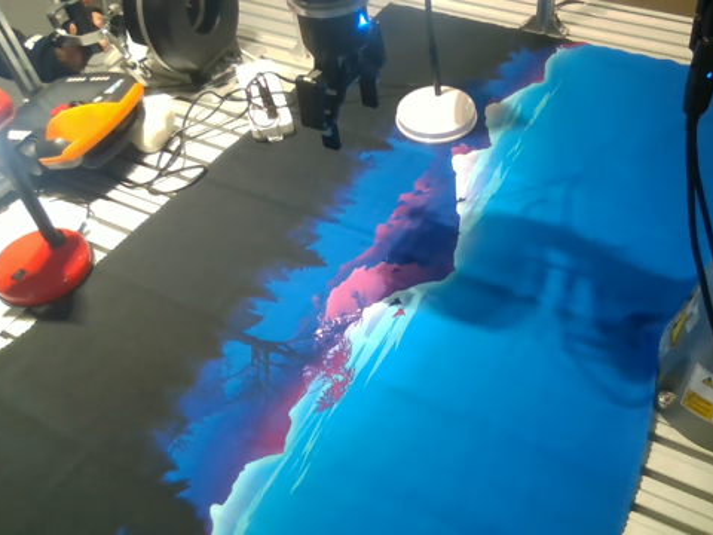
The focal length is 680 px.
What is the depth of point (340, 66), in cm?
75.0
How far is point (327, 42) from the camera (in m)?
0.711
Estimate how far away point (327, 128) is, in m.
0.773
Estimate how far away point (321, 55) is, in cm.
72.5
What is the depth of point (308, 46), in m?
0.730
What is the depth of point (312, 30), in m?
0.707
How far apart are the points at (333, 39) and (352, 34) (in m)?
0.021
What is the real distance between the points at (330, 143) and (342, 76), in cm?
7.9
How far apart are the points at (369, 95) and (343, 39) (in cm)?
13.9
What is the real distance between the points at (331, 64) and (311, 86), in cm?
3.7
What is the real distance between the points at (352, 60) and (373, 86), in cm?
6.9
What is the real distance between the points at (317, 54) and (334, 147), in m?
0.115
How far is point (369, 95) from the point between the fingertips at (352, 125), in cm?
4.6
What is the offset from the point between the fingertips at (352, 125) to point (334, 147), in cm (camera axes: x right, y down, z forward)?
-1.7, 3.3, -3.2
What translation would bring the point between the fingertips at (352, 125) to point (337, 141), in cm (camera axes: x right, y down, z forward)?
-1.2, 2.7, -4.0
